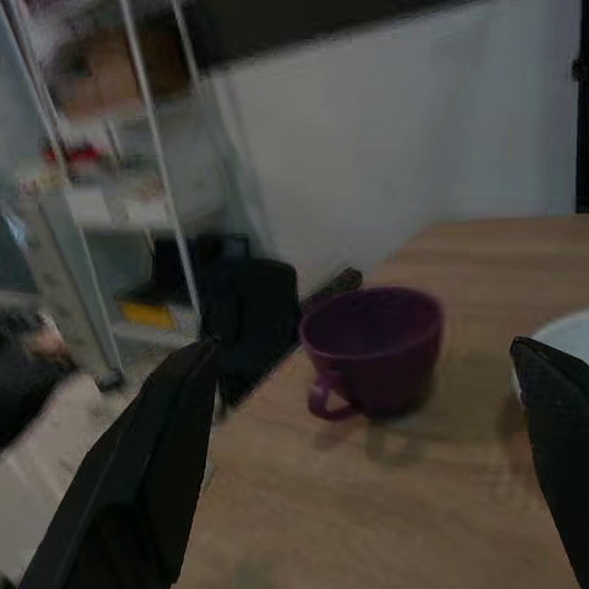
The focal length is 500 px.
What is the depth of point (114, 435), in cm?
7.4
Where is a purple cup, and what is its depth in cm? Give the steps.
Pixel: (379, 358)
Endpoints: (311, 357), (438, 347)
Size in the image = √((438 - 311)² + (357 - 347)²) = 127 px
Real size ≈ 7.5 cm
Depth = focal length × real size / size in the image = 500 × 7.5 / 127 = 29.5 cm
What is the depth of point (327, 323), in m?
0.336
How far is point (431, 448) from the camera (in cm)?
27.3
